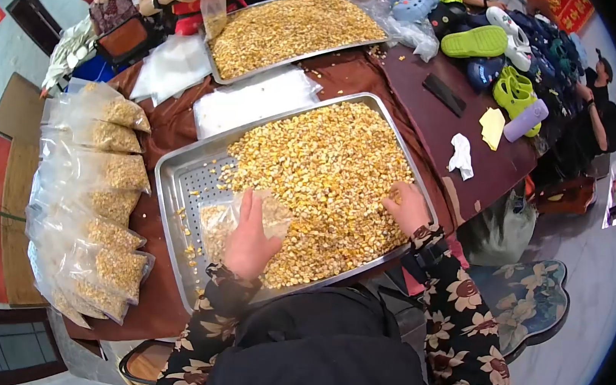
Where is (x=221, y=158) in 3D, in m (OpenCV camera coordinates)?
(-0.209, -0.082, 0.540)

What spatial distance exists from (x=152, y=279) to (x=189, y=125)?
1.398 feet

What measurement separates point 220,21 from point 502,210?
1.403 m

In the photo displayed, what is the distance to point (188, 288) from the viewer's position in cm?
43.9

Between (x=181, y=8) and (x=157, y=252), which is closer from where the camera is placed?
(x=157, y=252)

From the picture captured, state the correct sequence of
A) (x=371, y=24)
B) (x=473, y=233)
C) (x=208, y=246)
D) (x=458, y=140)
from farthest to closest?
1. (x=473, y=233)
2. (x=371, y=24)
3. (x=458, y=140)
4. (x=208, y=246)

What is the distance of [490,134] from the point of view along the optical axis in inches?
23.72

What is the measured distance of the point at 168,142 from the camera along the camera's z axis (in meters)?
0.548

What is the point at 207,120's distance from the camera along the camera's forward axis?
21.29 inches

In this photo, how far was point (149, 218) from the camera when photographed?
1.680 ft

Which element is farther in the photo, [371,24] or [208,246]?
[371,24]

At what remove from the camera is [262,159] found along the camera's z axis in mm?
505

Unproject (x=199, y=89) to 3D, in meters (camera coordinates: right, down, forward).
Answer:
(-0.307, -0.299, 0.576)

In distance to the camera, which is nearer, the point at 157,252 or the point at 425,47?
the point at 157,252

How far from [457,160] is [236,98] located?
0.626 metres

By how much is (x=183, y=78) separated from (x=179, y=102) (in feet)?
0.317

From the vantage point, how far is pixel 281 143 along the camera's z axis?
511 mm

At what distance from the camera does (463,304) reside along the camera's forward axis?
0.272 m

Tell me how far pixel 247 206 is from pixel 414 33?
0.819m

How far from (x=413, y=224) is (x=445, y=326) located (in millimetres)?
189

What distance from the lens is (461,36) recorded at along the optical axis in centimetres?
60.9

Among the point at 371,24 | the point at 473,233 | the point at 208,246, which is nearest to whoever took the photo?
the point at 208,246

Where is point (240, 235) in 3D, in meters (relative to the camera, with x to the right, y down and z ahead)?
(-0.094, 0.061, 0.316)
